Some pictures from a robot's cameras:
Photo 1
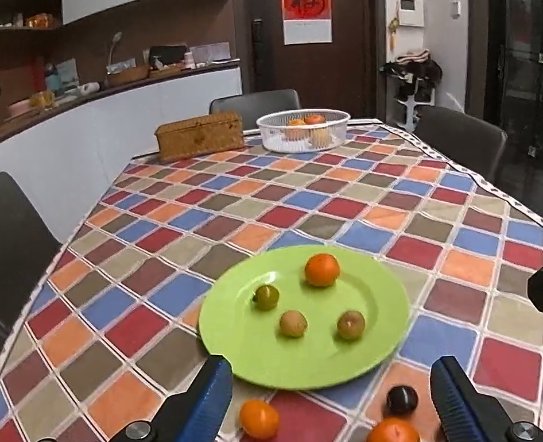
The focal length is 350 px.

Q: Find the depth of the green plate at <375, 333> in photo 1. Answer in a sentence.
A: From where the picture was taken, the green plate at <375, 333> in photo 1 is about 0.31 m away.
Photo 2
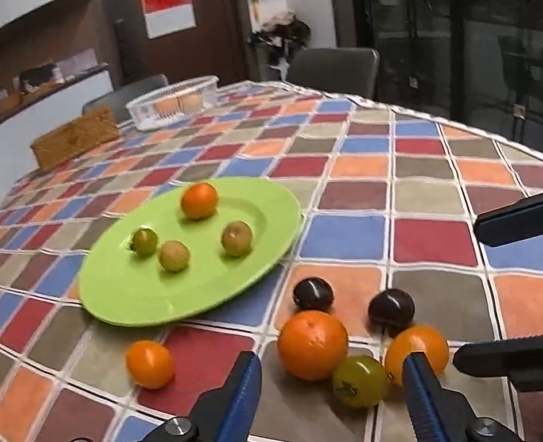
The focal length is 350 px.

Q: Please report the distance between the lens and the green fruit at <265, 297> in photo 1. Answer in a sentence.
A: The image puts the green fruit at <265, 297> in photo 1 at a depth of 0.37 m.
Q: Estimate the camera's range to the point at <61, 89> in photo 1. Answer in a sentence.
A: From where the picture was taken, the point at <61, 89> in photo 1 is about 1.95 m away.
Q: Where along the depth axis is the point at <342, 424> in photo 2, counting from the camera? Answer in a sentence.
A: Measured from the camera, the point at <342, 424> in photo 2 is 0.16 m away.
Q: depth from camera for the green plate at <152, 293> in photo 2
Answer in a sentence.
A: The range from the camera to the green plate at <152, 293> in photo 2 is 0.28 m.
